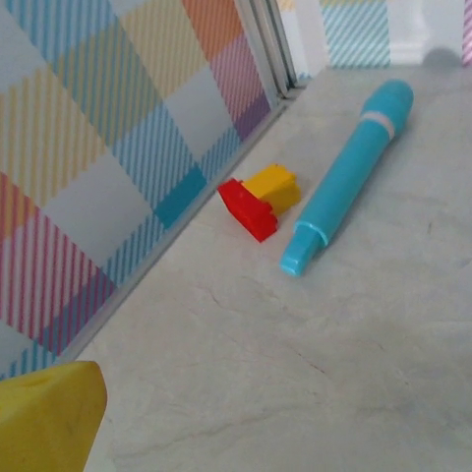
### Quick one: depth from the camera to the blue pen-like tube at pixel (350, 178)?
~13 inches.

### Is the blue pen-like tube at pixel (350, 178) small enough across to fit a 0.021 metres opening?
No.

